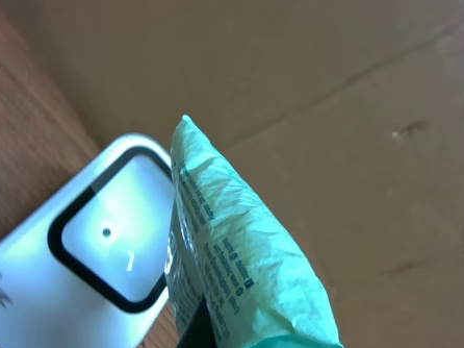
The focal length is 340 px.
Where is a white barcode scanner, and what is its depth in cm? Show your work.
Position in the image: (58, 298)
Edge pixels: (35, 210), (143, 338)
Size in the image = √((143 − 35)² + (338 − 210)²) = 167 px
True size ≈ 8.5 cm
Distance from the camera = focal length × true size ÷ size in the image = 340 × 8.5 ÷ 167 = 17.3 cm
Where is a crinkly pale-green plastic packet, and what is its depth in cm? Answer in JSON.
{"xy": [236, 264], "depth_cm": 7.1}
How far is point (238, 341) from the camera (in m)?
0.062
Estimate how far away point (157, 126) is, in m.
0.277
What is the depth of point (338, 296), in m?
0.281
